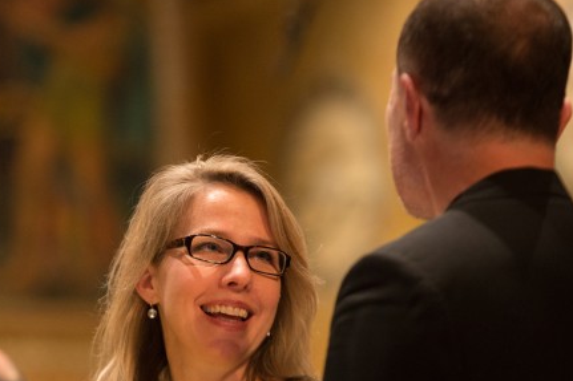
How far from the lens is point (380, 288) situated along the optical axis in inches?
170

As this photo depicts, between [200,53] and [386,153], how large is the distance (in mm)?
4835

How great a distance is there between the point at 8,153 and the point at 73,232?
100 cm

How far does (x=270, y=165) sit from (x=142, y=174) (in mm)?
1678

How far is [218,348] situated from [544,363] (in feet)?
6.10

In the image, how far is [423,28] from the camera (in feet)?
15.3

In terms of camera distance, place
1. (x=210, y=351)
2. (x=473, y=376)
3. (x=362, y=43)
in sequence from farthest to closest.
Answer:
1. (x=362, y=43)
2. (x=210, y=351)
3. (x=473, y=376)

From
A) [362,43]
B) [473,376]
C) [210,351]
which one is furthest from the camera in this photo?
[362,43]

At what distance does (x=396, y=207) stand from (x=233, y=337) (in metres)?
15.3

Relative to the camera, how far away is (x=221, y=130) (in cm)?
2621

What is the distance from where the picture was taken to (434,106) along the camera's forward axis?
465cm

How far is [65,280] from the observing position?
2495 centimetres

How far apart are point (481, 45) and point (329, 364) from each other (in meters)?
0.58

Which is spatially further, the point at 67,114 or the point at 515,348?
the point at 67,114

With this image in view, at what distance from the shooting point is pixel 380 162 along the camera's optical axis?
22.3m

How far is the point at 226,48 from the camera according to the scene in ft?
85.7

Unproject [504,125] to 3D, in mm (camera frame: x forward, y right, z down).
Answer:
(4621, 353, -106)

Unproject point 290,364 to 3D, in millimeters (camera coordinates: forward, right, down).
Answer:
(6285, 9, 385)

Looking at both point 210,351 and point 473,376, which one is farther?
point 210,351

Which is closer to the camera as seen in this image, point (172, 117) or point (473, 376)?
point (473, 376)

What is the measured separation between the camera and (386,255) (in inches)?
171

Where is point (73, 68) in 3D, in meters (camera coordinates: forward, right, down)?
(25.65, -1.92, -1.10)

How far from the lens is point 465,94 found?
15.0 ft
